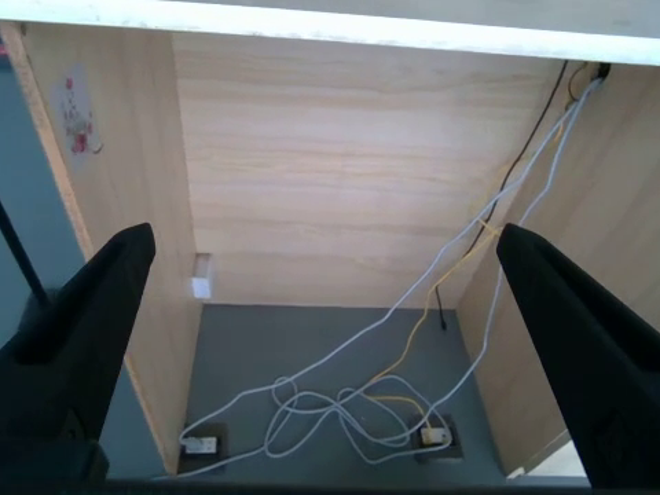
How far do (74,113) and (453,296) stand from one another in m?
0.997

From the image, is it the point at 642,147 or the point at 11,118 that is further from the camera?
the point at 11,118

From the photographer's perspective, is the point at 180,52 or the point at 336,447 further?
the point at 336,447

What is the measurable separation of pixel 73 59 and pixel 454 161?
2.322 feet

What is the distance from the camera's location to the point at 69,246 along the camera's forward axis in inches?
49.03

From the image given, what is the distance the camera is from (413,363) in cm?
111.2

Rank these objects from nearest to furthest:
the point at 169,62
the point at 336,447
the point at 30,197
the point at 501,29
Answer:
the point at 501,29 < the point at 169,62 < the point at 336,447 < the point at 30,197

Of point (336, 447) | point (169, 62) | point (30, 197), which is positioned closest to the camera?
point (169, 62)

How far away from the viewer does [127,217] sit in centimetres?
51.0

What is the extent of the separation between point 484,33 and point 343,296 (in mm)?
908

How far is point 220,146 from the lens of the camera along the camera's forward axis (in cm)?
83.5

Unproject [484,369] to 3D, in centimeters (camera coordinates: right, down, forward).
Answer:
(35.3, 28.1, 108.3)

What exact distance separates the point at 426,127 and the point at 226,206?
41.5 cm

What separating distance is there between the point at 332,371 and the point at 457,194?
482 mm

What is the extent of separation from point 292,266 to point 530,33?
2.696ft

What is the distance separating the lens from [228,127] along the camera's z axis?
0.810m

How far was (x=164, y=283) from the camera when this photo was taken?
707 mm

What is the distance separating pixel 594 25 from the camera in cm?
31.0

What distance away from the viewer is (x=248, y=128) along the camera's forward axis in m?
0.816

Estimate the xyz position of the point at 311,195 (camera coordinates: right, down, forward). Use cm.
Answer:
(-3.8, -10.1, 93.7)

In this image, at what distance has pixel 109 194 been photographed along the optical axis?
0.456 metres

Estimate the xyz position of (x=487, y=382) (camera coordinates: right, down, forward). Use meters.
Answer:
(0.354, 0.308, 1.068)

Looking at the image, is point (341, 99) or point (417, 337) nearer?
point (341, 99)
